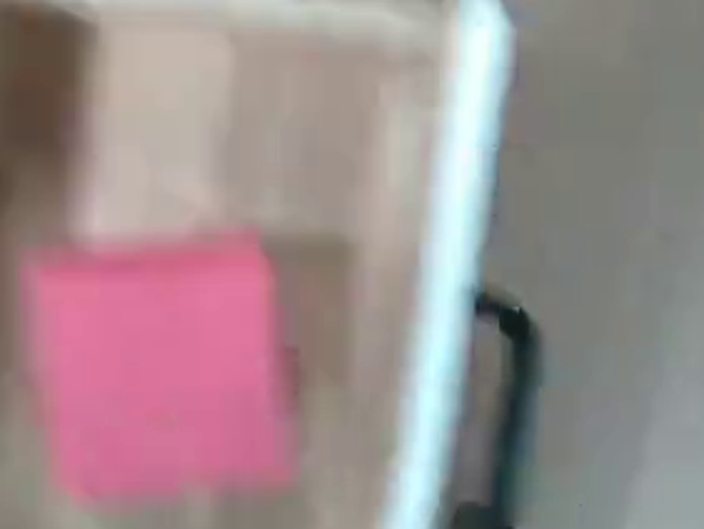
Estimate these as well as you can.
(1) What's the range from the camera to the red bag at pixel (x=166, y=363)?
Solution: 261 mm
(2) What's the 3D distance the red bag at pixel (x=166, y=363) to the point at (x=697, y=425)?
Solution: 234 mm
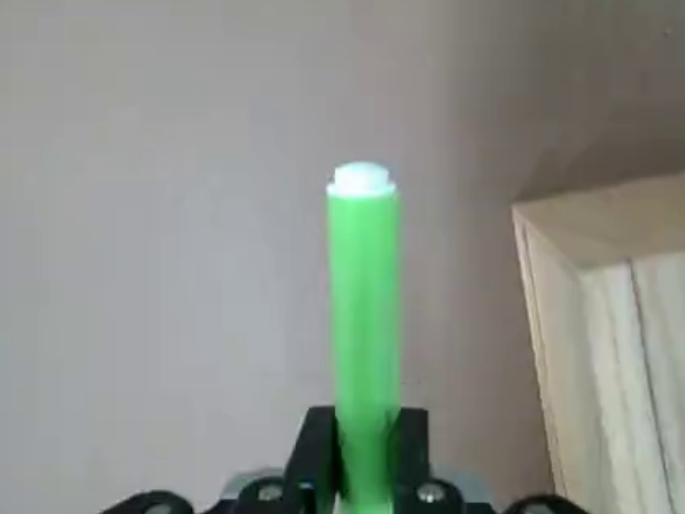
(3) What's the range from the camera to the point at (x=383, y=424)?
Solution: 152 mm
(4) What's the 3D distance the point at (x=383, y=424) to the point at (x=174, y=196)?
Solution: 435 mm
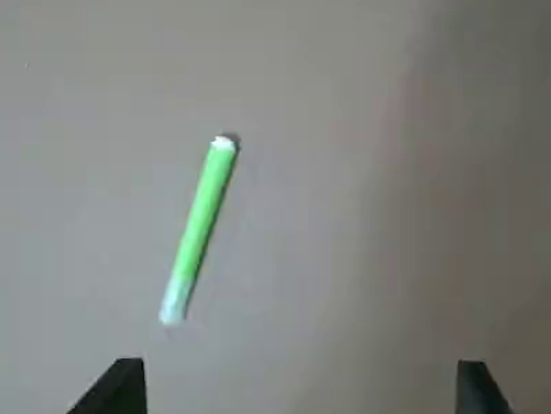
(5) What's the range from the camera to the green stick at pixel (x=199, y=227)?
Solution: 347 mm
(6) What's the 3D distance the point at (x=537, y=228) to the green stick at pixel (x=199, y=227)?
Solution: 209 mm
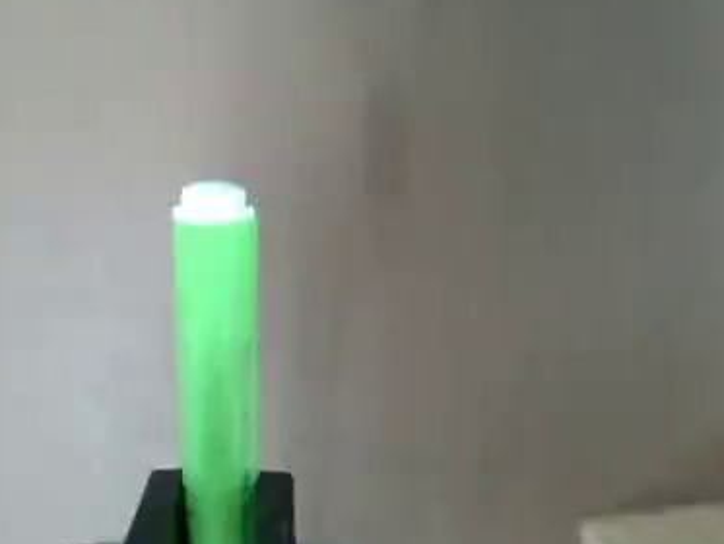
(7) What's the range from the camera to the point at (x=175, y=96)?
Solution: 327 mm
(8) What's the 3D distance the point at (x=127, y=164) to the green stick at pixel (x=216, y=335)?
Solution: 212 mm
